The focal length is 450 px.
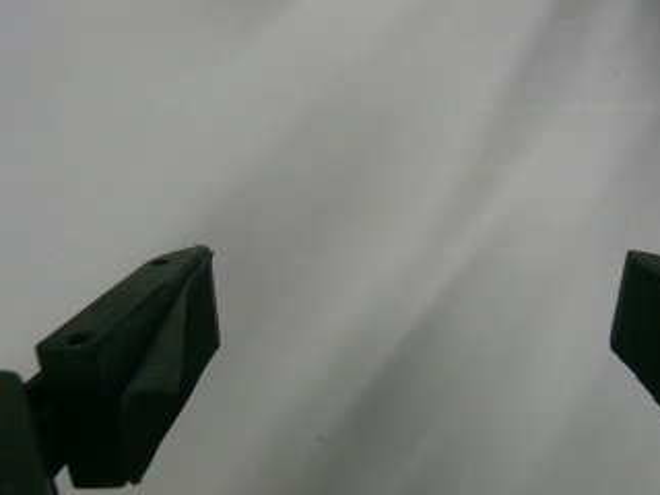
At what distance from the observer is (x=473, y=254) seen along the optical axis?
0.153 meters

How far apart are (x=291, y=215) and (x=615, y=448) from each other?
0.131m

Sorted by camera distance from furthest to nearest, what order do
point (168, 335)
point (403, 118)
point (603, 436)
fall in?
1. point (403, 118)
2. point (603, 436)
3. point (168, 335)

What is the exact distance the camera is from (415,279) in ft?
0.497

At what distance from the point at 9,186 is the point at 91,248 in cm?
3.9

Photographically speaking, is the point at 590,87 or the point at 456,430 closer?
the point at 456,430

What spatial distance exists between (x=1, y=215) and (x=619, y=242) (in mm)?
218

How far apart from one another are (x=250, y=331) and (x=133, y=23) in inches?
5.21

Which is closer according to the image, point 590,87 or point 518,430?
point 518,430

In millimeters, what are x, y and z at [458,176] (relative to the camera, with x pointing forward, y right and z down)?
(161, 47, -26)

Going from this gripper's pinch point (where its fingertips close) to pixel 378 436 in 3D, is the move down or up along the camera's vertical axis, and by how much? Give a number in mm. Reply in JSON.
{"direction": "down", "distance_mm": 51}

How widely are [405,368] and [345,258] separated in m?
0.041

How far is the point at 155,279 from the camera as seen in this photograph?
0.265 feet

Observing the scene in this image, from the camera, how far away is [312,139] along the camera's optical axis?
6.59 inches

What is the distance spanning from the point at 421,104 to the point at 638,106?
0.086 meters

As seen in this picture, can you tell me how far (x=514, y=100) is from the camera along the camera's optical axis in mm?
168

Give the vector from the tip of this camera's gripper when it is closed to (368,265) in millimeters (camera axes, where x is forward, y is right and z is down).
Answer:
(41, -6, -2)

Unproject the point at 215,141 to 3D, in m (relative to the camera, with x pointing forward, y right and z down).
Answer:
(0.169, -0.042, -0.039)

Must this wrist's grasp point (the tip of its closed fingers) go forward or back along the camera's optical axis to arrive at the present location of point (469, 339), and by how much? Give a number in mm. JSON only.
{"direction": "forward", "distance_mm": 33}

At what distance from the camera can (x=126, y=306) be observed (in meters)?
0.071

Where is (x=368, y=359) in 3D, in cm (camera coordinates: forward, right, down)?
(14.5, 1.3, 3.6)

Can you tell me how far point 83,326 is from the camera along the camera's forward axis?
0.219 feet

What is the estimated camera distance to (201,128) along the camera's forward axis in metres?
0.171

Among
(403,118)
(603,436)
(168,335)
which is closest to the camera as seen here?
(168,335)

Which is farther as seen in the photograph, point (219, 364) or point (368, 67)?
point (368, 67)

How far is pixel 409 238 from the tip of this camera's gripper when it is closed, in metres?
0.045

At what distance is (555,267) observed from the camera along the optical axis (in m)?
0.150
